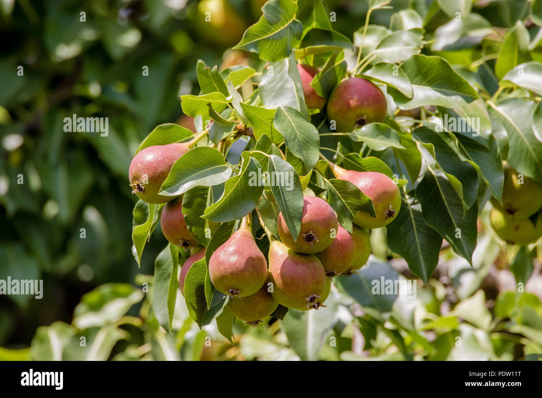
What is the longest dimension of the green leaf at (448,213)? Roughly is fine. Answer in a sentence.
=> The actual length of the green leaf at (448,213) is close to 10 cm.
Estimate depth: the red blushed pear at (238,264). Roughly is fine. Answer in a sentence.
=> The red blushed pear at (238,264) has a depth from the camera of 69 cm.
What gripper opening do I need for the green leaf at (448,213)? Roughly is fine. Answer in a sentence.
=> The breadth of the green leaf at (448,213) is about 5 cm.
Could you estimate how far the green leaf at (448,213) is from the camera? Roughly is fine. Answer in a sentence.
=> The depth of the green leaf at (448,213) is 84 cm.
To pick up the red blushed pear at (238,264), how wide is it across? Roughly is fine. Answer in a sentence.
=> The red blushed pear at (238,264) measures 5 cm across.
